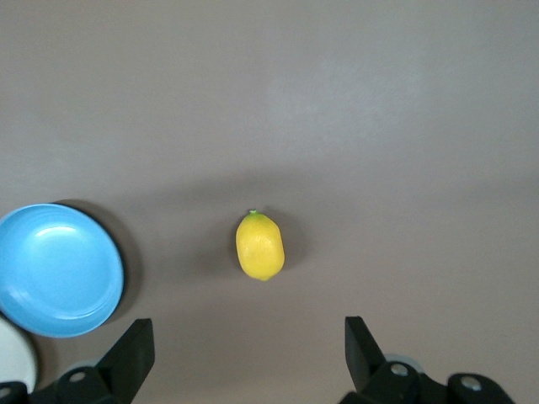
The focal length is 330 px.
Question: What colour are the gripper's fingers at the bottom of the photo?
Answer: The gripper's fingers are black.

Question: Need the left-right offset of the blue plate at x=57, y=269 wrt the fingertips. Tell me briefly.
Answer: Should be 11.6 inches to the left.

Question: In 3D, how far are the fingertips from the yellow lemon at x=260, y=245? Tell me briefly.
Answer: approx 9.0 inches

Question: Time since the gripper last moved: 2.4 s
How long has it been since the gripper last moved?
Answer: 2.4 s

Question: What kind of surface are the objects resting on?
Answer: A plain greyish, flat surface

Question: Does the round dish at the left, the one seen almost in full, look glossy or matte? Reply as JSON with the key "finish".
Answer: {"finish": "glossy"}

